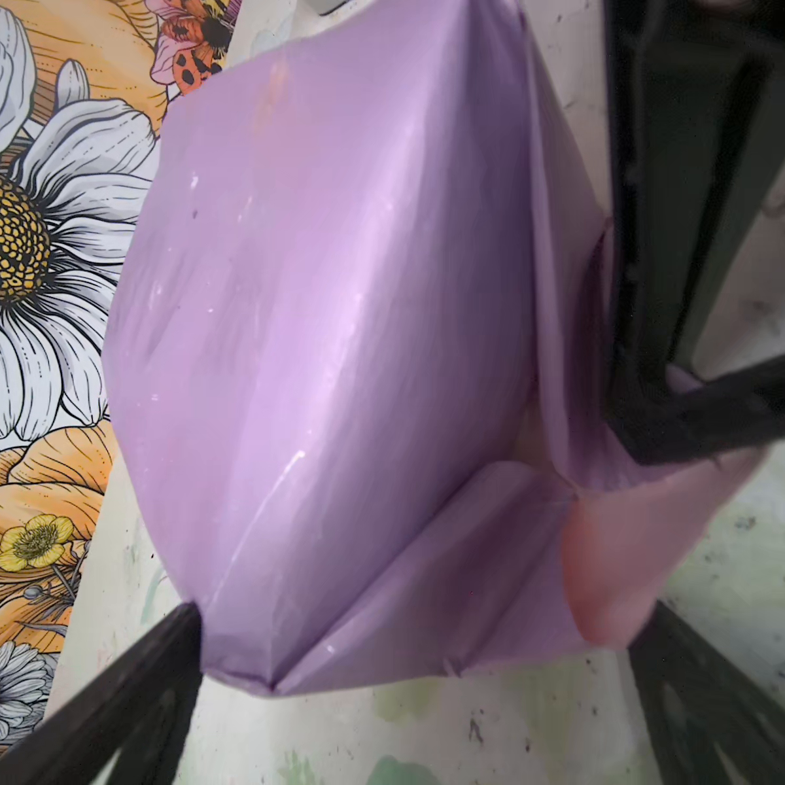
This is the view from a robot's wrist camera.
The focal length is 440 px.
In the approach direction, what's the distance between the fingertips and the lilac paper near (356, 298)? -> approximately 1.0 centimeters
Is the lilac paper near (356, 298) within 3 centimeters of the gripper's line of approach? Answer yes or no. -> no
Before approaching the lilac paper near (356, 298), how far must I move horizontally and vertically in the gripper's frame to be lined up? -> 1.0 centimeters left; 6.6 centimeters up
